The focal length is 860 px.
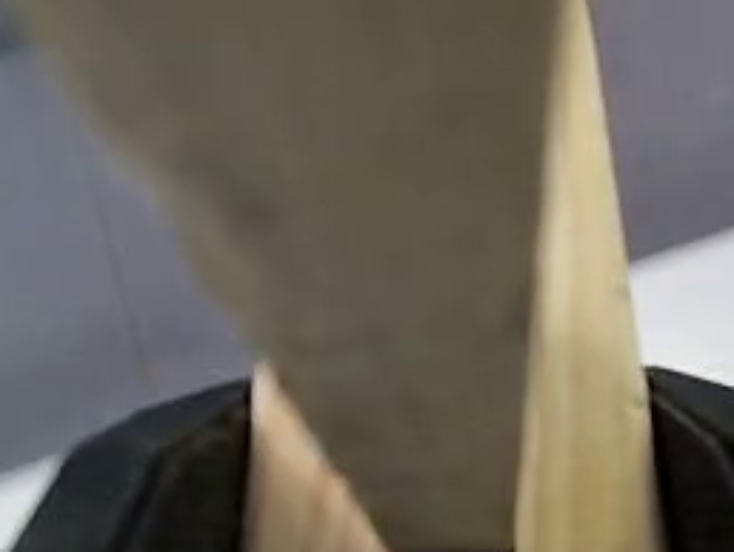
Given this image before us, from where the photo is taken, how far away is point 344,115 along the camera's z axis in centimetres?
3.7

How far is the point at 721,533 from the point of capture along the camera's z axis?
2.73 inches

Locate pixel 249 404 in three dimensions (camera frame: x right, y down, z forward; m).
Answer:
(-0.013, 0.014, 0.093)

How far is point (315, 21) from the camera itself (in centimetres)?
3.4

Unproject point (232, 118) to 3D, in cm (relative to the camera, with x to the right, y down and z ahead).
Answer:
(-0.6, -0.6, 3.7)

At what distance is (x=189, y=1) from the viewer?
0.109 feet

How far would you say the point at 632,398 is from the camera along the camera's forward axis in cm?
8.8

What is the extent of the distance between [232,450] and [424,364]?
0.134ft

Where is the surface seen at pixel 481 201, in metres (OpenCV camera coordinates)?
(0.005, -0.003, 0.041)

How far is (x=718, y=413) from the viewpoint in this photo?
0.257 feet

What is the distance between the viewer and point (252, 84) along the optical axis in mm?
36

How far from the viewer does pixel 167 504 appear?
0.072 meters

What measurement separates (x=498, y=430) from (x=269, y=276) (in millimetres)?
21

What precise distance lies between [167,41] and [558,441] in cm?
6.2

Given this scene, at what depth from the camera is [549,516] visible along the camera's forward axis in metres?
0.080
